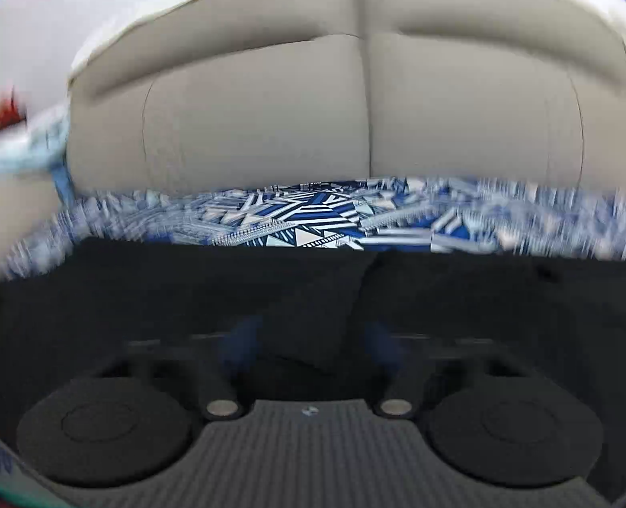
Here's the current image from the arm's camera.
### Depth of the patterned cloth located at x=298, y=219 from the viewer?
31.0 centimetres

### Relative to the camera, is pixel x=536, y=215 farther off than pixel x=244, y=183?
no

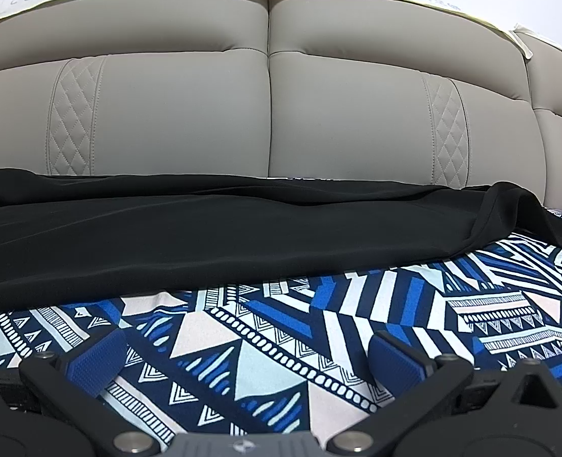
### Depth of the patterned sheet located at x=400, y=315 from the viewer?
17.8 centimetres

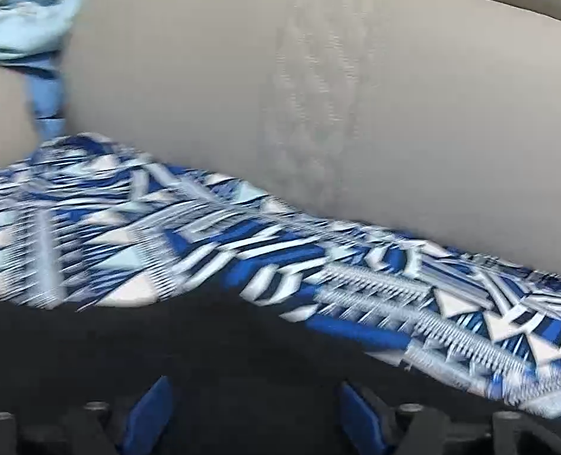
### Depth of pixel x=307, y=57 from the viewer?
36.8 centimetres

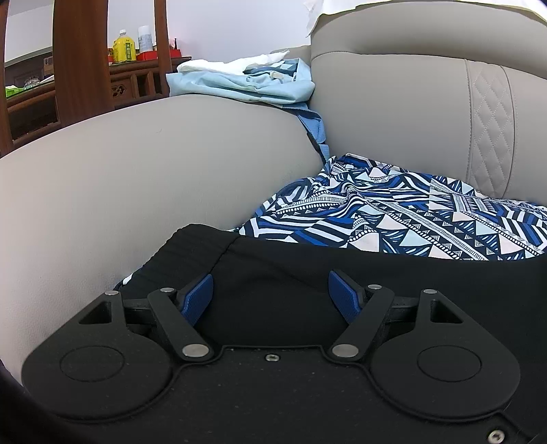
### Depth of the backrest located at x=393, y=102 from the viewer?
39.1 centimetres

